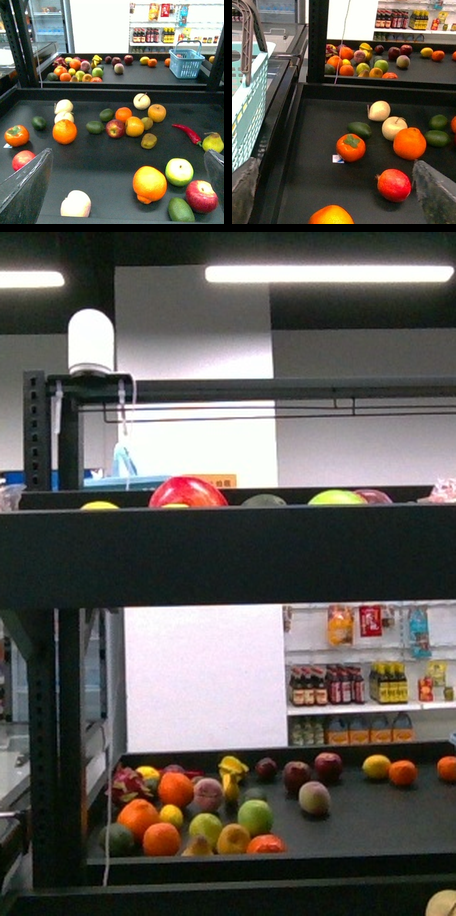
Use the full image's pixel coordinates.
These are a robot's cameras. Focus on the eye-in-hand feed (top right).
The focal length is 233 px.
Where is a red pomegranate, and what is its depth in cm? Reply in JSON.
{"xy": [394, 185], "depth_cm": 54.8}
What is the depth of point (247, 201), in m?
0.090
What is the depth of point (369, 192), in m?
0.602
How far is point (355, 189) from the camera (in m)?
0.608
